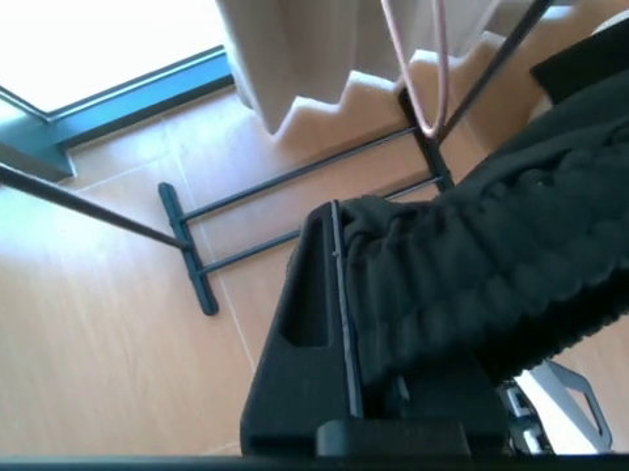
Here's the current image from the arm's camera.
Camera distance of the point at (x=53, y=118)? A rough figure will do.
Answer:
4 ft
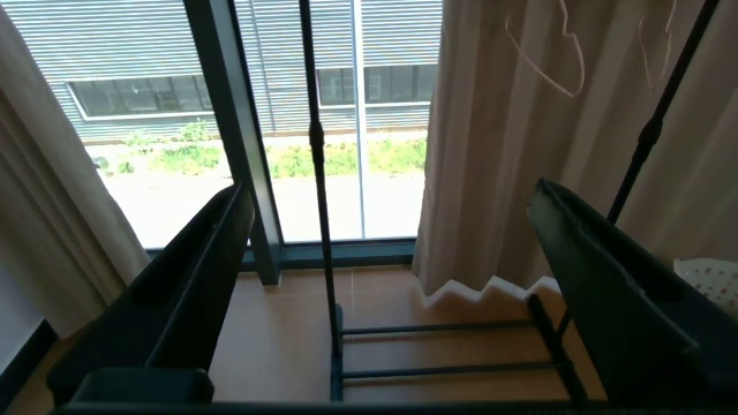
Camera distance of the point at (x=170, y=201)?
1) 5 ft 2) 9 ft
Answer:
1)
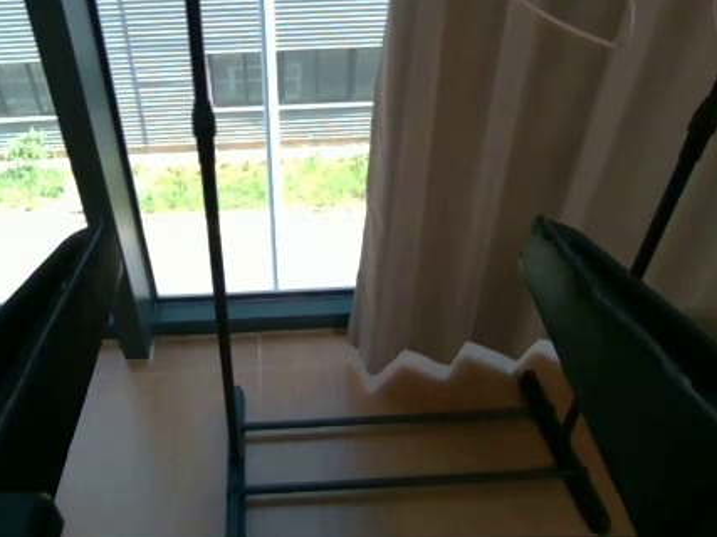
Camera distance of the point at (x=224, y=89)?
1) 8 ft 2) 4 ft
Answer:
2)
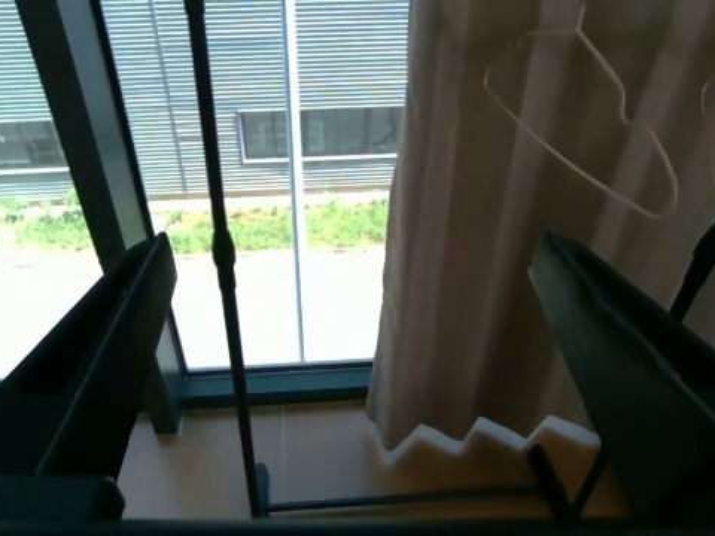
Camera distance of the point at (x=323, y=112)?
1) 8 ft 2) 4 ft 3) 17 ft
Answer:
2)
